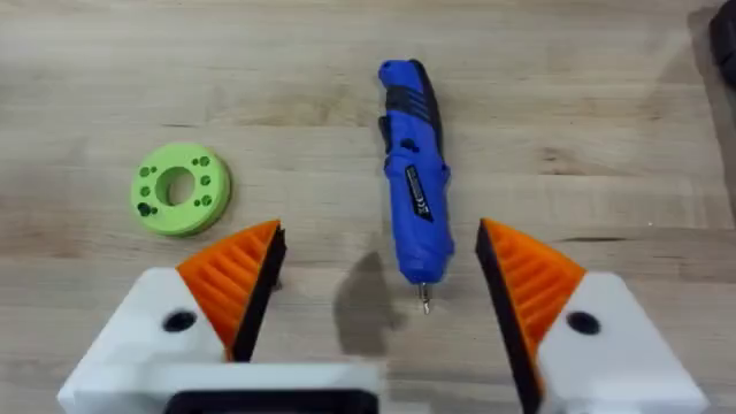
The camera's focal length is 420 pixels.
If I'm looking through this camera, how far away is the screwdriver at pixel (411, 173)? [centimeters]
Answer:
35 cm.
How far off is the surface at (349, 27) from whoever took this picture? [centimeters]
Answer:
44 cm.
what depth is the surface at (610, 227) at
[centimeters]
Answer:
37 cm.
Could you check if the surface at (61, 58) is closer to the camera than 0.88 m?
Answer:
Yes.
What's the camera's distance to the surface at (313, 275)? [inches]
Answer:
15 in.
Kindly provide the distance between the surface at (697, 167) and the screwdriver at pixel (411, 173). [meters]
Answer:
0.26 m.
